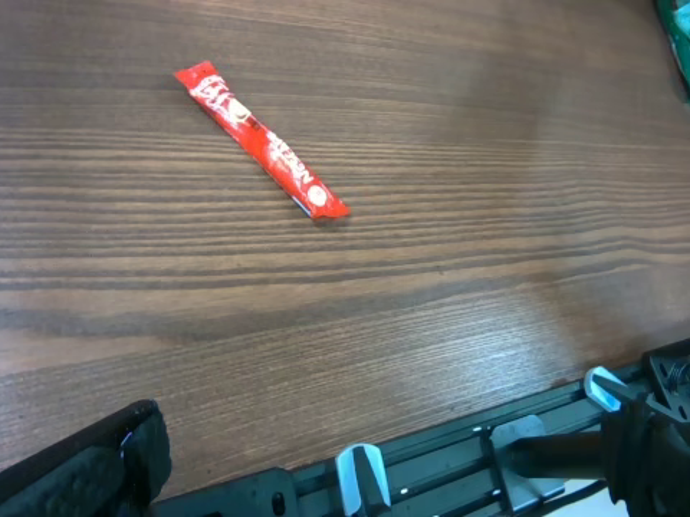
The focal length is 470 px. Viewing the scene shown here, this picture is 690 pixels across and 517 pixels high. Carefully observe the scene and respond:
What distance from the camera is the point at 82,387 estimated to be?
262 mm

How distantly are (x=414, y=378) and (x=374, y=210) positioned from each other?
0.429ft

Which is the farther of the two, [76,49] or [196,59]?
[196,59]

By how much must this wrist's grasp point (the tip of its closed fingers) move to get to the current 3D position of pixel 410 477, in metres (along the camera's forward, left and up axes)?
(0.178, -0.030, -0.096)

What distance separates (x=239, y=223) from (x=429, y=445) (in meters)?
0.191

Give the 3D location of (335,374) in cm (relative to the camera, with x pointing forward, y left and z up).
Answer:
(30.5, 0.5, -7.5)

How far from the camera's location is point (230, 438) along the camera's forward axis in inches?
10.72

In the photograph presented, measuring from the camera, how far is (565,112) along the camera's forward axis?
0.494 m

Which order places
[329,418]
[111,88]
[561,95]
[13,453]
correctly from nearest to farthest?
[13,453] < [329,418] < [111,88] < [561,95]

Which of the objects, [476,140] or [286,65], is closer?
[286,65]

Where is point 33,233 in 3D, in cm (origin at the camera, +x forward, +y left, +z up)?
(28.6, 17.8, 1.4)

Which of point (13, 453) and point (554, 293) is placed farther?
point (554, 293)

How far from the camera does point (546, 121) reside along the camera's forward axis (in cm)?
47.8

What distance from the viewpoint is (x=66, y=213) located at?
0.969 feet

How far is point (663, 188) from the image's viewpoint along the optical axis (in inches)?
19.58

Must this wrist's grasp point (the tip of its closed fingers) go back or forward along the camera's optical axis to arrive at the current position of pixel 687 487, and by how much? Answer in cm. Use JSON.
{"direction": "back", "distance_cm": 2.8}

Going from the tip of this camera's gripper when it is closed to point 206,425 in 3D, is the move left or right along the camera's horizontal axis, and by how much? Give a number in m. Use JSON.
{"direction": "left", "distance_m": 0.086}

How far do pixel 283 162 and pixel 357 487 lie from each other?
0.706 feet

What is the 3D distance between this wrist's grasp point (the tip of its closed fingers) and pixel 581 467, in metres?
0.211

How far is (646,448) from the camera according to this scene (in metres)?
0.078

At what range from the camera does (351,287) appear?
0.332m

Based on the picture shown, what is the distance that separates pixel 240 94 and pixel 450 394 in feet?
0.900

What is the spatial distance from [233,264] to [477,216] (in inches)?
8.19

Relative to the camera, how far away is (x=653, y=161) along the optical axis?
20.14 inches

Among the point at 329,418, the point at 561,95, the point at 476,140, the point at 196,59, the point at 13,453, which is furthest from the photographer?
the point at 561,95

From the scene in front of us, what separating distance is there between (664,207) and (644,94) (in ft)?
0.590

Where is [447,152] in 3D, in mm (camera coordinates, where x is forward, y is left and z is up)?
(413, -93, 95)
